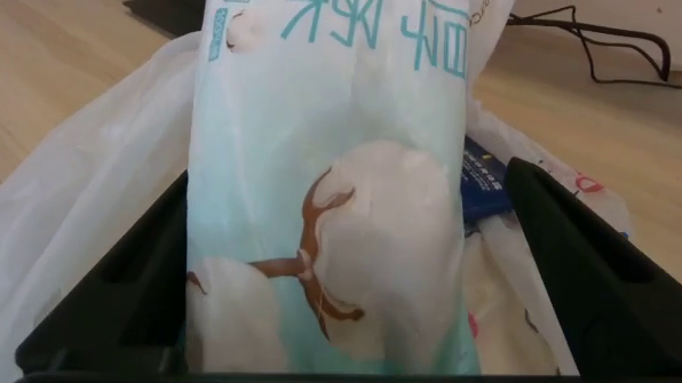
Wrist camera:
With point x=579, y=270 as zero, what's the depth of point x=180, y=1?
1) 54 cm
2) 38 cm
2)

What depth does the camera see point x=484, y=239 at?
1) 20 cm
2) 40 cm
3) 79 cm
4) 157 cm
1)

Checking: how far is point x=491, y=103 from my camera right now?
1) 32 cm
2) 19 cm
1)

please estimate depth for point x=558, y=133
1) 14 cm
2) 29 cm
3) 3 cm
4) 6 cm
2)

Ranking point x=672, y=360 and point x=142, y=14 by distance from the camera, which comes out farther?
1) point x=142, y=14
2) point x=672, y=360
1)

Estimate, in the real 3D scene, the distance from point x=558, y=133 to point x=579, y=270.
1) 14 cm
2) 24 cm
2)

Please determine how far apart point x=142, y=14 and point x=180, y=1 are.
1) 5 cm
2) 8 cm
1)

